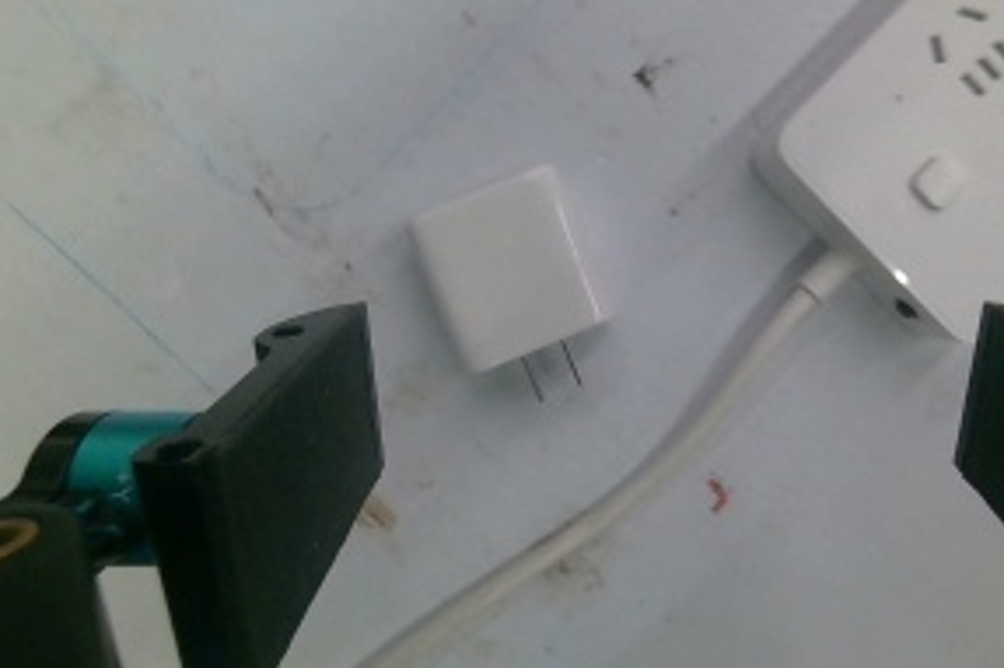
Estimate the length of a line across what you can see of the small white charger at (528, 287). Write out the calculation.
Real size: about 4.1 cm
Edges: (446, 317), (581, 268)
Size in pixels = sqrt((581 - 446)^2 + (317 - 268)^2) = 144 px
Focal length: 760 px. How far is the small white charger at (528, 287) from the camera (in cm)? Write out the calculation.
Distance from the camera = focal length * real size / size in pixels = 760 * 4.1 / 144 = 21.6 cm
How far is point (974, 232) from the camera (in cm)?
21.8
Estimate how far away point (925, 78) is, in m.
0.21
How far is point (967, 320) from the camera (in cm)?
22.1
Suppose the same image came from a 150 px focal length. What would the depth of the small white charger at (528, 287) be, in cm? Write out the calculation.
Distance from the camera = focal length * real size / size in pixels = 150 * 4.1 / 144 = 4.3 cm
